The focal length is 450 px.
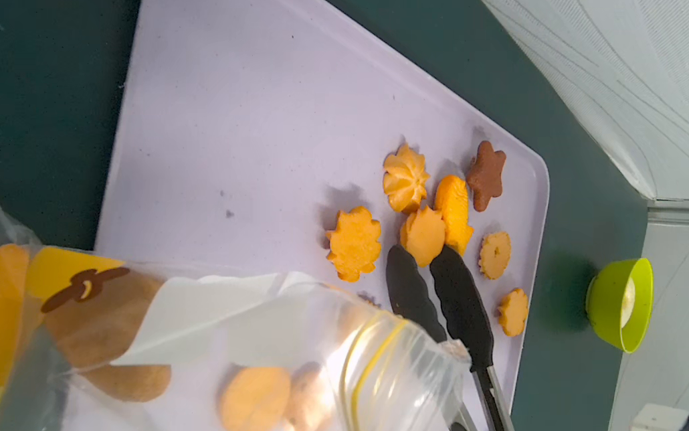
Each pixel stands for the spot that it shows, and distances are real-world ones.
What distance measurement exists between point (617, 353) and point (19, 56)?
2.429 feet

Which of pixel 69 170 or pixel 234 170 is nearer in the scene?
pixel 69 170

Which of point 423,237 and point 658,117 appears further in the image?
point 658,117

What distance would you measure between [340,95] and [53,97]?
147mm

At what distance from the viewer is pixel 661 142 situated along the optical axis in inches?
21.19

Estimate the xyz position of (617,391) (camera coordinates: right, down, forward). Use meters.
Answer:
(0.448, 0.270, 0.686)

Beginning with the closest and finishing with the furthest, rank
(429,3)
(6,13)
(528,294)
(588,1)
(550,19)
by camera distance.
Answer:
(6,13), (429,3), (588,1), (550,19), (528,294)

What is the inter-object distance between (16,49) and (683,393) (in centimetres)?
83.2

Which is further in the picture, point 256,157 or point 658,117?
point 658,117

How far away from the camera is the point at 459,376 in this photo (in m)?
0.126

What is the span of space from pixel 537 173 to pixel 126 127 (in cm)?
36.2

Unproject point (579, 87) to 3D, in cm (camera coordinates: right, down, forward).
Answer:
(24.8, -12.4, 47.6)

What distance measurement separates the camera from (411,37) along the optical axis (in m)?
0.324

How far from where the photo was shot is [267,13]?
0.250m

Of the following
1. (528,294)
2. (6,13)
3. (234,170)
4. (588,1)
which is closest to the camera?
(6,13)

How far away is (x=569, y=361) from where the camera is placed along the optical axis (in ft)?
1.728

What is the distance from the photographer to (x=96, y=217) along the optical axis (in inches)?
7.95

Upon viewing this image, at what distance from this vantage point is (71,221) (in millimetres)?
196

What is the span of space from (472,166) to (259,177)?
186mm

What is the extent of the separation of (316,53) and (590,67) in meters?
0.308

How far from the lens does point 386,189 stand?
0.308 m

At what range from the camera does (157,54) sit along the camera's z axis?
0.706ft

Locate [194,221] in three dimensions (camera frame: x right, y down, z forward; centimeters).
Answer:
(-7.3, 0.4, 22.7)
